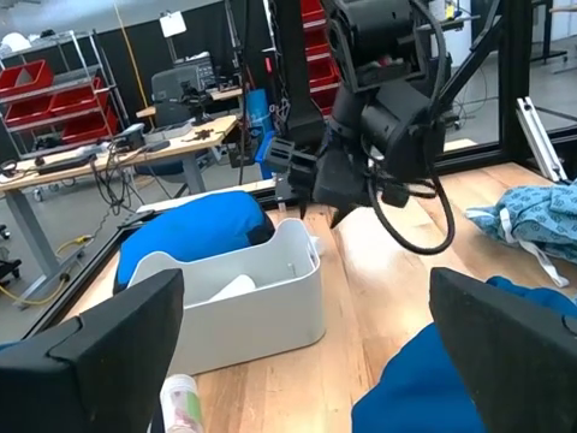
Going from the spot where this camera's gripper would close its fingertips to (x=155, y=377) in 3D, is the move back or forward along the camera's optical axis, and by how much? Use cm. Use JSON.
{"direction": "back", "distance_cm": 2.4}

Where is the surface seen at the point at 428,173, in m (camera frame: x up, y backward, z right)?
(0.041, -0.382, 0.136)

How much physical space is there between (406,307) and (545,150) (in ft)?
1.31

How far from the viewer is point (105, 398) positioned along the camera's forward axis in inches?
2.57

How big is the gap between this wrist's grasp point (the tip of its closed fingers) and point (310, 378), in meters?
0.28

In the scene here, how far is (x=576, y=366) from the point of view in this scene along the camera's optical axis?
0.205 feet

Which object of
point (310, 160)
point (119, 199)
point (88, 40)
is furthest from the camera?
point (88, 40)

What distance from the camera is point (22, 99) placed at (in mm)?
3950

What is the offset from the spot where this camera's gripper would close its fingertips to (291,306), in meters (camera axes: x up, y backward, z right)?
(-0.062, -0.246, -0.004)

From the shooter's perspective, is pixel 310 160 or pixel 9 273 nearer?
pixel 310 160

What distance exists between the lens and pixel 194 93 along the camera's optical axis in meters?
2.54

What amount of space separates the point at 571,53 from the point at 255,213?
5.48 meters

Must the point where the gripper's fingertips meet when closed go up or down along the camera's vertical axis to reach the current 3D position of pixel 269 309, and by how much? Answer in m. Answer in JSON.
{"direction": "down", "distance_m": 0.065}

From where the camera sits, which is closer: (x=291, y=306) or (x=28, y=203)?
(x=291, y=306)

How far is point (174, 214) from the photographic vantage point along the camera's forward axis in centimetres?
61.4

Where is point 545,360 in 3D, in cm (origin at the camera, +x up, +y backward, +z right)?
(-2.5, -6.9, 4.5)

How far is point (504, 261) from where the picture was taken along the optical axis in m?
0.45

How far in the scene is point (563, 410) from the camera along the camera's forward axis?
6.6 centimetres

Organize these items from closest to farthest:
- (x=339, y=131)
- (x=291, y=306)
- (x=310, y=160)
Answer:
(x=291, y=306) < (x=339, y=131) < (x=310, y=160)

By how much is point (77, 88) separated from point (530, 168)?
173.33 inches

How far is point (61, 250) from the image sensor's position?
3032mm

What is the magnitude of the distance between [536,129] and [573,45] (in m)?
5.14

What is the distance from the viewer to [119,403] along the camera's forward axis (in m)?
0.07

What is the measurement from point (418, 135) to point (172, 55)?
4417 millimetres

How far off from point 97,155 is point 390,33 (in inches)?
83.80

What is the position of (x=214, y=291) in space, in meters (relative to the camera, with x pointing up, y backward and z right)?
(-0.098, -0.501, -0.096)

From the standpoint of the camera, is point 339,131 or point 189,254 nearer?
point 339,131
